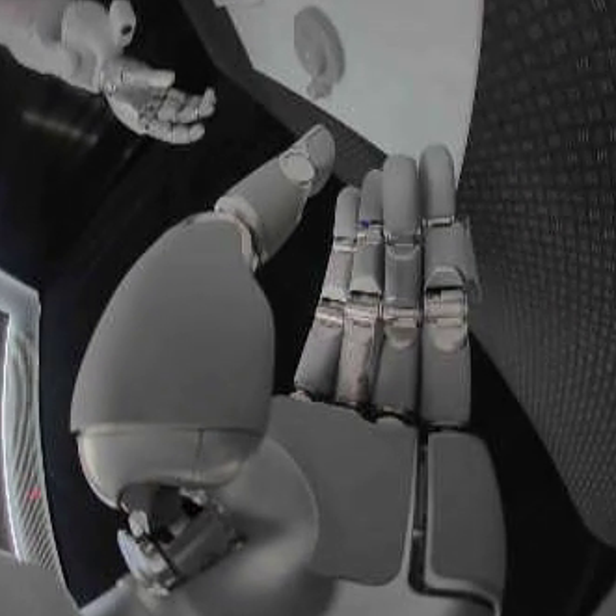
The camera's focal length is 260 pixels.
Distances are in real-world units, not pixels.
How far from the spot at pixel (257, 36) is the spot at pixel (120, 177)?
1111 millimeters.
Where along the depth axis is the spot at pixel (432, 88), counting from the camera?
129 millimeters.
how far the spot at pixel (267, 19) from the spot at pixel (490, 160)
284 millimeters.
Distance from the spot at pixel (350, 6) to the spot at pixel (77, 267)?
1351 millimeters.
which is deeper the spot at pixel (490, 160) or the spot at pixel (120, 177)
The spot at pixel (120, 177).
Range to the spot at pixel (267, 19)?
223 millimeters.
